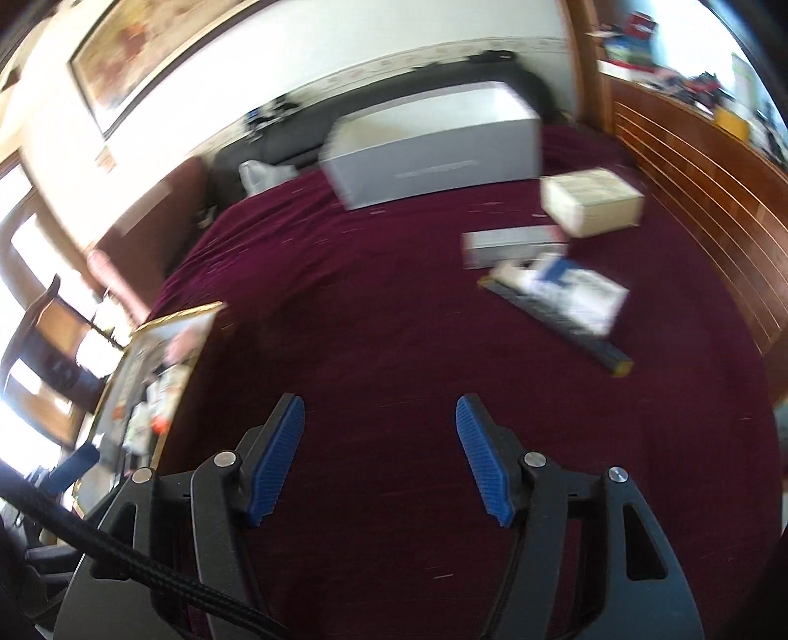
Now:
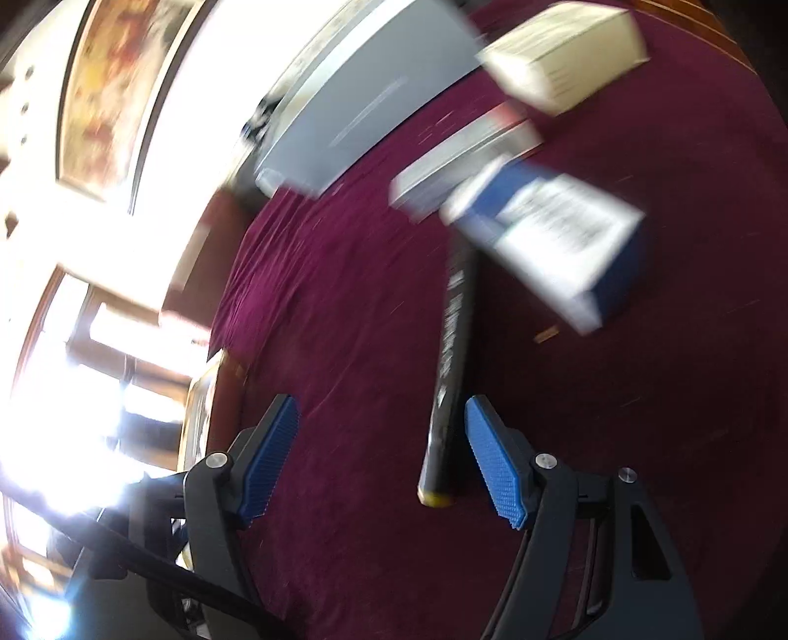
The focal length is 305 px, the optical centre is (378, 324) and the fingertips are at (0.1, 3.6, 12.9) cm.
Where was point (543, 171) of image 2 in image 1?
[581, 265]
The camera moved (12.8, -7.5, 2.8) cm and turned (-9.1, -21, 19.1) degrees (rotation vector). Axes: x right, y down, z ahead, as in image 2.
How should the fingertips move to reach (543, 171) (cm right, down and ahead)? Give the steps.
In image 1: (581, 265)
Lens distortion: too large to triangulate
Depth by eye ≈ 13.2 cm
Right of the camera ≈ 9.0 cm
Down from the camera ≈ -8.3 cm
From the fingertips = (right, down, depth) - fingertips = (9.0, -8.3, 13.2) - (0.1, 3.6, 12.9) = (8.9, -11.9, 0.3) cm
Between the fingers? no
